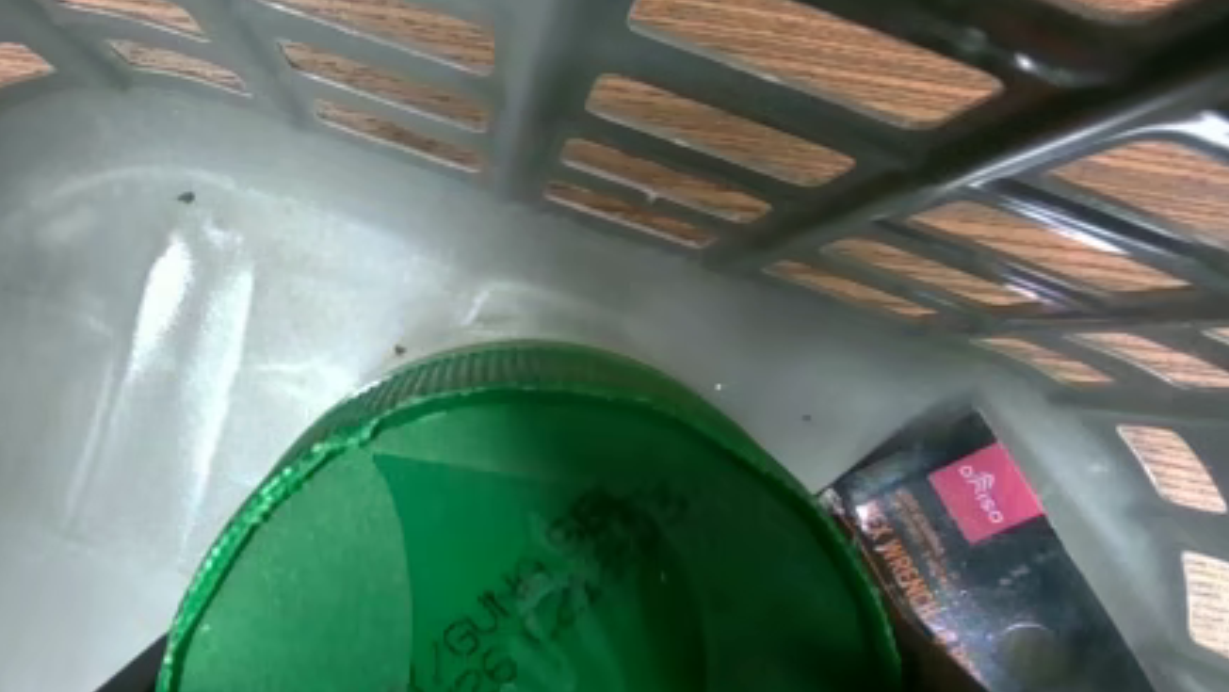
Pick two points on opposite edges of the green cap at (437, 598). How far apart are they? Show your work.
True size ≈ 5.6 cm
Edges: (187, 598), (874, 598)
Size in the image = 874 - 187 = 687 px
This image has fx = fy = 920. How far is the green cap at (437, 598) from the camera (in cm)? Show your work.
Distance = focal length · true size / size in the image = 920 · 5.6 / 687 = 7.5 cm
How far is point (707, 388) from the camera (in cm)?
16.2
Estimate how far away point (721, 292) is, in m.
0.16
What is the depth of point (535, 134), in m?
0.11
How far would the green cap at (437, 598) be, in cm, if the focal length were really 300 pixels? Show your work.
Distance = focal length · true size / size in the image = 300 · 5.6 / 687 = 2.4 cm
